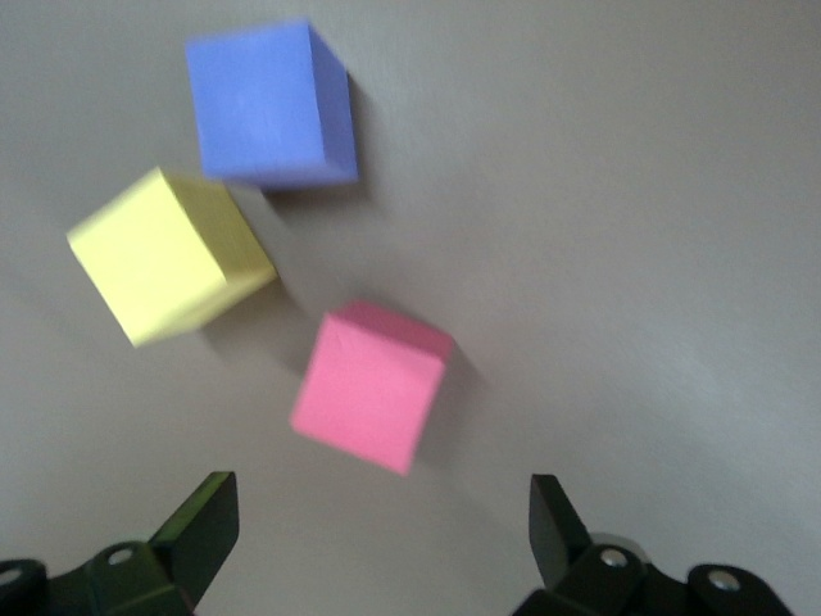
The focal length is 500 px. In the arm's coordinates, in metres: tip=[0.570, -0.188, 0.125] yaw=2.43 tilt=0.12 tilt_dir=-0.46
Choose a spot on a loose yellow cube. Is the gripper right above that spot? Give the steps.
Loose yellow cube: pixel (168, 254)
Going straight down, the gripper lands at: (410, 427)
Gap right in the image ~ -0.114 m
Gap up in the image ~ 0.084 m
Image right, in the arm's axes = (cos(yaw), sin(yaw)) = (cos(2.43), sin(2.43)) = (-0.757, 0.653)
Image up, in the arm's axes = (-sin(yaw), cos(yaw)) = (-0.653, -0.757)
Move = gap right * image right + gap up * image up = -0.114 * (-0.757, 0.653) + 0.084 * (-0.653, -0.757) = (0.031, -0.138) m
Target = tip + move = (0.570, -0.188) + (0.031, -0.138) = (0.601, -0.326) m
Distance to move = sqrt(0.031**2 + (-0.138)**2) = 0.141 m
Lined up (within 0.02 m)? 0.141 >= 0.02, so no
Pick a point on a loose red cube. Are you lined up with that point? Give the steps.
Loose red cube: pixel (373, 386)
Going straight down, the gripper lands at: (410, 427)
Gap right in the image ~ -0.017 m
Gap up in the image ~ 0.020 m
Image right, in the arm's axes = (cos(yaw), sin(yaw)) = (cos(2.43), sin(2.43)) = (-0.757, 0.653)
Image up, in the arm's axes = (-sin(yaw), cos(yaw)) = (-0.653, -0.757)
Move = gap right * image right + gap up * image up = -0.017 * (-0.757, 0.653) + 0.020 * (-0.653, -0.757) = (0.000, -0.026) m
Target = tip + move = (0.570, -0.188) + (0.000, -0.026) = (0.570, -0.214) m
Distance to move = sqrt(0.000**2 + (-0.026)**2) = 0.026 m
Lined up (within 0.02 m)? 0.026 >= 0.02, so no
